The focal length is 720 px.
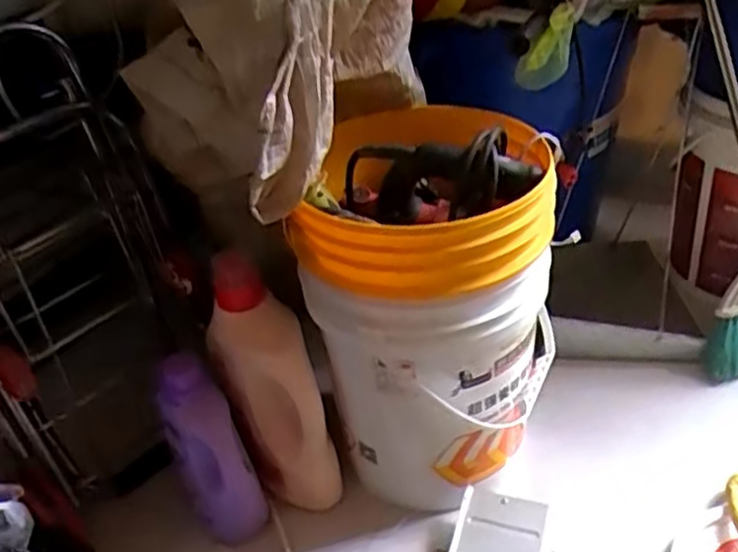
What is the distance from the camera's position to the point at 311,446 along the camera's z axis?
97.1 cm

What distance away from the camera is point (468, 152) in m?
0.785

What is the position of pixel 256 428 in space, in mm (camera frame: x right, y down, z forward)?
(-151, 204, 971)

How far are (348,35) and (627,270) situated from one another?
86.4cm

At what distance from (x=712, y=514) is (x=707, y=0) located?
662 mm

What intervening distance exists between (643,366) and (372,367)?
0.526m

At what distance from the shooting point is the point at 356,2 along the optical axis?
71.6cm

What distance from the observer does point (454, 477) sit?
96.1 centimetres

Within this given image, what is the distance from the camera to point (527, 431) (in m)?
1.027

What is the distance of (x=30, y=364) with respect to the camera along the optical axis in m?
0.864

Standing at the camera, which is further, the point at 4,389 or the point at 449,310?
the point at 4,389

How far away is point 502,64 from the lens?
976 millimetres

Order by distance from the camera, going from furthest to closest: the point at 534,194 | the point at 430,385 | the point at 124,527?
the point at 124,527 > the point at 430,385 > the point at 534,194

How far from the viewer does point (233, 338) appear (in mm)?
907

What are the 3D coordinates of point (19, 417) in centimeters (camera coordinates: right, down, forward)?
(-43.5, 17.6, 90.1)

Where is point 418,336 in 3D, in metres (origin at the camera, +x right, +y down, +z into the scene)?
(0.054, 0.066, 0.788)

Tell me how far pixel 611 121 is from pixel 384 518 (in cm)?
75.3

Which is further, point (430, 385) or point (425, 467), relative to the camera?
point (425, 467)

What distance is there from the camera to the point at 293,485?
1.005 meters

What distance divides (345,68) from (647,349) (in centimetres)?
68.4

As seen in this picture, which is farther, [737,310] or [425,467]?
[737,310]

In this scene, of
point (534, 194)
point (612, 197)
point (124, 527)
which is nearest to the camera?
point (534, 194)

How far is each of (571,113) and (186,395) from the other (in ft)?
2.119
